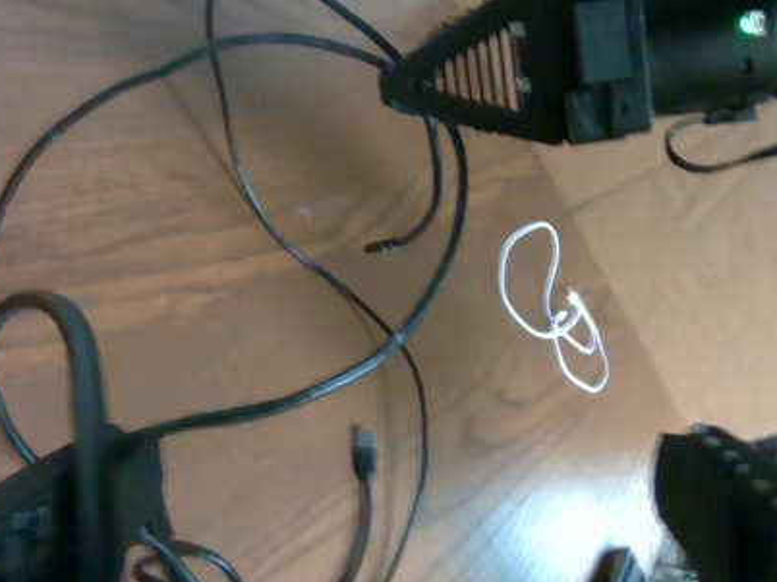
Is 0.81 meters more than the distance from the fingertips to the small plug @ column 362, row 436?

yep

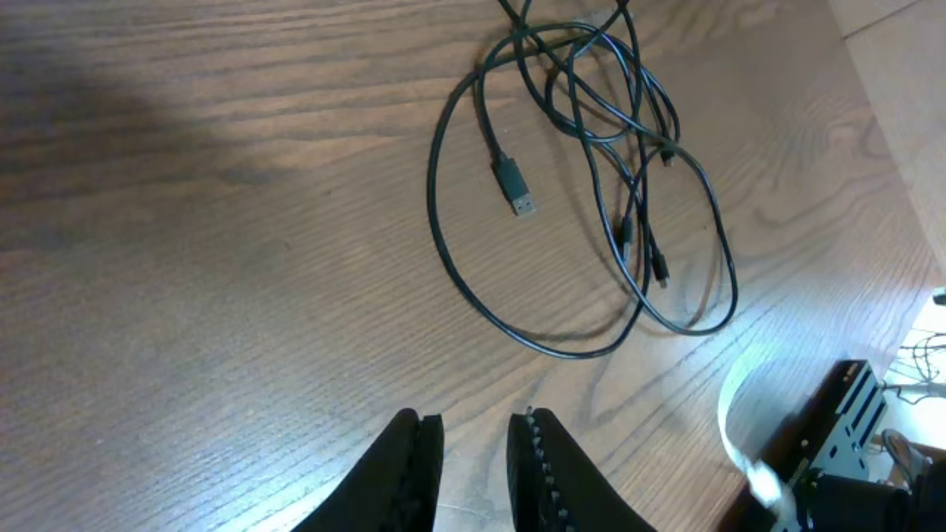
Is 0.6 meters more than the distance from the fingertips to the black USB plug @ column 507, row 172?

yep

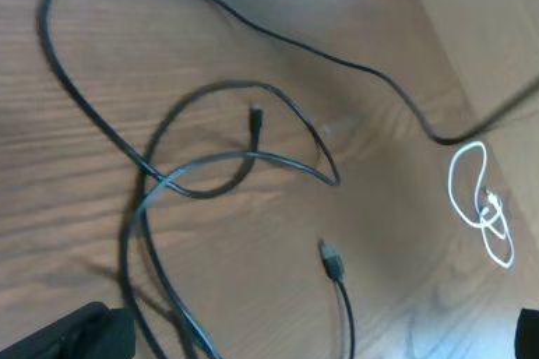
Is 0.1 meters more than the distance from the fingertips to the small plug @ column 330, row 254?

nope

